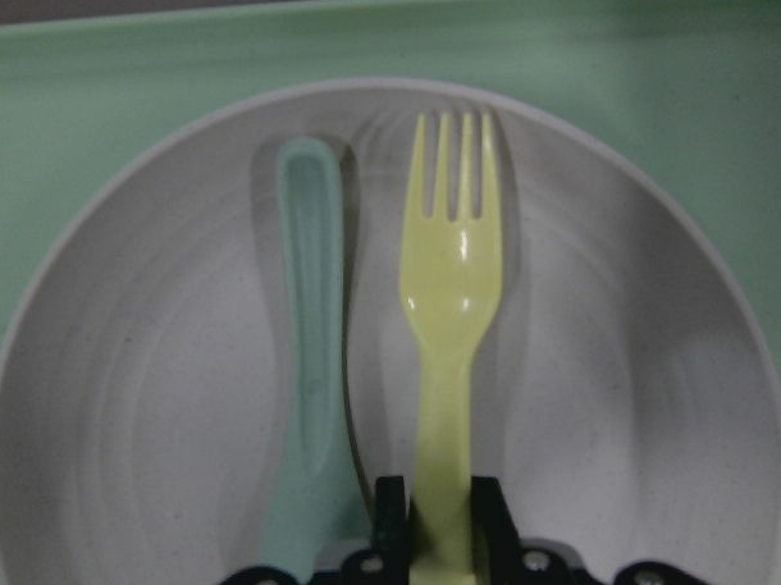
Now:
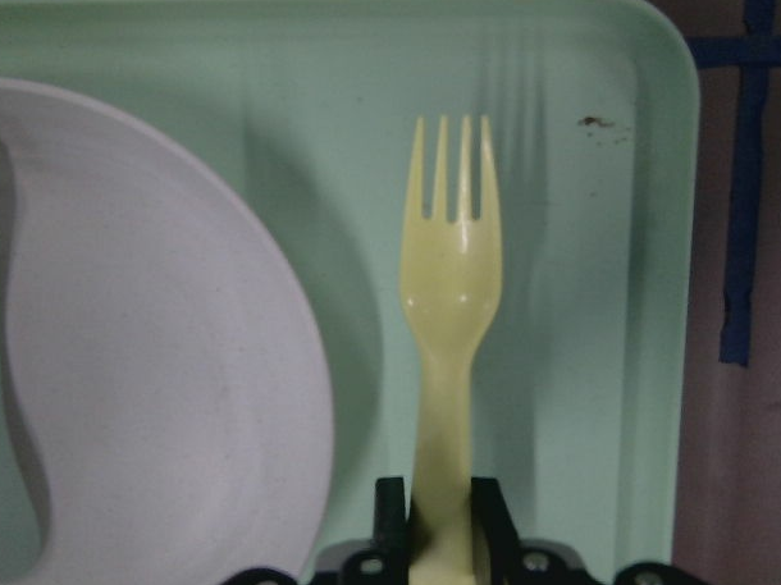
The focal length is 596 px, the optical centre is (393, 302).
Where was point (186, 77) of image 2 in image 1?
[545, 77]
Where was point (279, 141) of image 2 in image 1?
[648, 141]
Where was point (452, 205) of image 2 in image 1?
moved
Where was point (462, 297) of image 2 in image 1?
moved
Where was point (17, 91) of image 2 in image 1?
[405, 89]
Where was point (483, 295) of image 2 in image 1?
moved
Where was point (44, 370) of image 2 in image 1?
[388, 405]
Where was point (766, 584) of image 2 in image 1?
out of view
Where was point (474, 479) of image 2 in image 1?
on the gripper
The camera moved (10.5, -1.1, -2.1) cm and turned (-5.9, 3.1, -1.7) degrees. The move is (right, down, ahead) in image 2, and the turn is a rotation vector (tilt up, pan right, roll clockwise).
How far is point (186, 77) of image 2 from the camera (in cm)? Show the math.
Match in image 1: (545, 77)
Lens distortion: small
With the camera's turn undone = (545, 77) rotated by (5.9, -3.1, 1.7) degrees = (525, 12)
Disparity in x = 525 - 186 = 339 px
Pixels from centre = 525 - 393 = 132 px
Depth = (focal length · move right - pixels from centre · move ahead) / disparity = (596 · 10.5 - 132 · (-2.1)) / 339 = (6258 - (-277.2)) / 339 = 6535.2 / 339 = 19.3 cm
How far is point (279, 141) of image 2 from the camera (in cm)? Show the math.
Match in image 1: (648, 141)
Lens distortion: small
With the camera's turn undone = (648, 141) rotated by (5.9, -3.1, 1.7) degrees = (624, 85)
Disparity in x = 624 - 279 = 345 px
Pixels from centre = 624 - 393 = 231 px
Depth = (focal length · move right - pixels from centre · move ahead) / disparity = (596 · 10.5 - 231 · (-2.1)) / 345 = (6258 - (-485.1)) / 345 = 6743.1 / 345 = 19.5 cm
